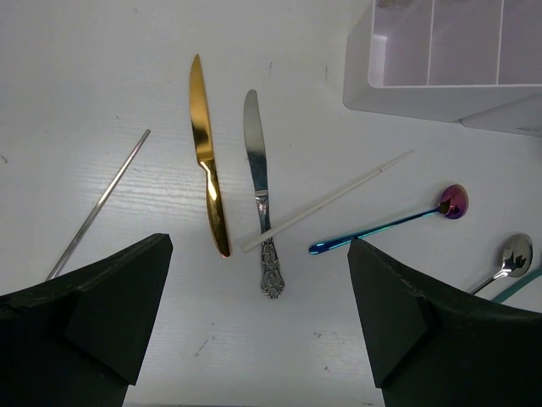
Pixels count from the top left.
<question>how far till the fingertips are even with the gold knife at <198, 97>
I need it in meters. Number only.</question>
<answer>0.231</answer>
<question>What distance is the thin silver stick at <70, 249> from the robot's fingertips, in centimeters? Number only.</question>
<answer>27.5</answer>
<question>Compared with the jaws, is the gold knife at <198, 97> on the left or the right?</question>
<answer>left</answer>
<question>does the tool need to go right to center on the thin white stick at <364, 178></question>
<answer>yes</answer>
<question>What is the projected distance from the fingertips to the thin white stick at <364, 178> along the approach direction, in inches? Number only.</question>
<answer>7.3</answer>
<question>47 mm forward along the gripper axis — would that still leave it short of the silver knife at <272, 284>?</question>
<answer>yes</answer>
